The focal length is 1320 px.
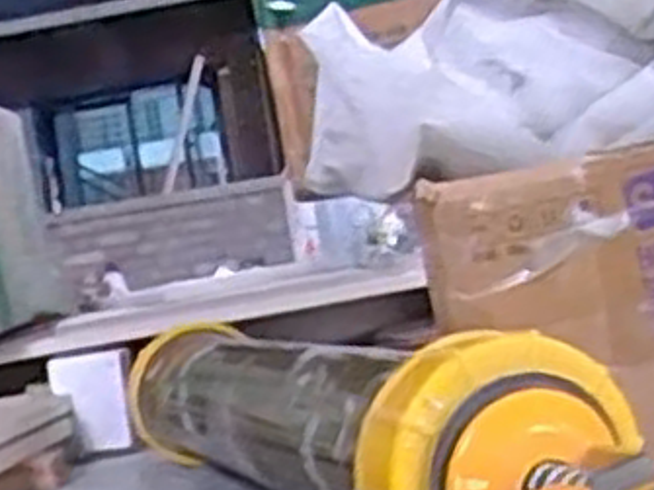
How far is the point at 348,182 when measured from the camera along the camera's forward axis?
44.0cm

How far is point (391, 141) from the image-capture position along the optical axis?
0.435 m

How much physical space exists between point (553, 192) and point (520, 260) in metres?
0.025

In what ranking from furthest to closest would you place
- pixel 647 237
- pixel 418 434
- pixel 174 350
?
pixel 174 350, pixel 647 237, pixel 418 434

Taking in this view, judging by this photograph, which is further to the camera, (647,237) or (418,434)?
(647,237)

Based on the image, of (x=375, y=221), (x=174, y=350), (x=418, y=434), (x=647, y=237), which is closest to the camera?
(x=418, y=434)

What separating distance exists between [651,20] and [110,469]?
16.47 inches

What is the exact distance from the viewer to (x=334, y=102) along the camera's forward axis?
0.446m

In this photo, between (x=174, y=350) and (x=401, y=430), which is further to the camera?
(x=174, y=350)

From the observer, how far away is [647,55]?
1.447 feet

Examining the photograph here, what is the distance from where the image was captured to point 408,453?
0.986 feet

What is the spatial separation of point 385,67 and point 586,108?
0.069 meters

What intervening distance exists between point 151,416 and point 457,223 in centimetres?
24.9

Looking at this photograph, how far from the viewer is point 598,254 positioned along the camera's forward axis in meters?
0.419

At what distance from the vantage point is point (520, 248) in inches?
16.65

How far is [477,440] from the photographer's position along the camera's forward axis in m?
0.301

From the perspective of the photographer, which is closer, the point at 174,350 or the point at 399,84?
the point at 399,84

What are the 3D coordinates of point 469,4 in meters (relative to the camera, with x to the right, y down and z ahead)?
(0.050, -0.084, 0.455)

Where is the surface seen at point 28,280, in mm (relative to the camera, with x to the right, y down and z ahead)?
(-225, 26, 1022)

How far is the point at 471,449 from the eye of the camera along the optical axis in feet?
0.987

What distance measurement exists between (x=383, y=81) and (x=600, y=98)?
0.241ft

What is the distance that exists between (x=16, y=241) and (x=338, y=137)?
614 millimetres

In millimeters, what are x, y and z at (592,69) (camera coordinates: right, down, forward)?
(90, -59, 438)
